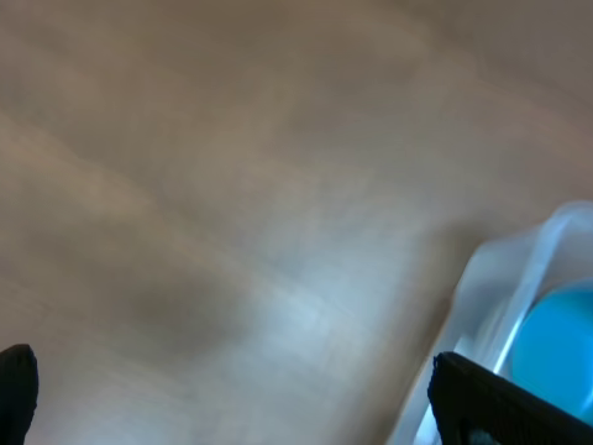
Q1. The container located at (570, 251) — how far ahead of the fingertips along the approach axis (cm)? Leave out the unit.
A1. 25.5

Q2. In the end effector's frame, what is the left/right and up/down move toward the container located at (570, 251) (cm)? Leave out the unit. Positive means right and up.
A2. [31.4, -11.6]

